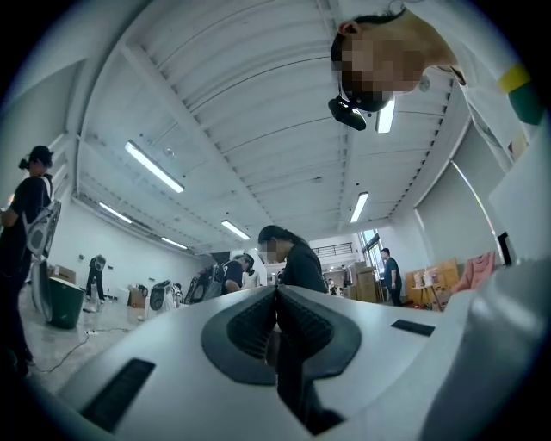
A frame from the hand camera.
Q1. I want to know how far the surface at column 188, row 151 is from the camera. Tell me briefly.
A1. About 5.4 feet from the camera.

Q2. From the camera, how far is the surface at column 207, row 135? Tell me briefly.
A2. Close to 4.9 feet.

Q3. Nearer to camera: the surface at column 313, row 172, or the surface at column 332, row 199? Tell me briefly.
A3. The surface at column 313, row 172 is nearer the lens.

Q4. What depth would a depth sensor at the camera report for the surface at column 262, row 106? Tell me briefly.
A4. The surface at column 262, row 106 sits about 4.0 feet away.

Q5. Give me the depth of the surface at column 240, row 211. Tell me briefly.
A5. 10.5 feet, roughly.

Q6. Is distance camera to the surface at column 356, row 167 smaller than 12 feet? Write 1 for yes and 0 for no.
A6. 1

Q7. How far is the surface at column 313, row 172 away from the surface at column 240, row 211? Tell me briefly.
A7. About 6.4 feet.

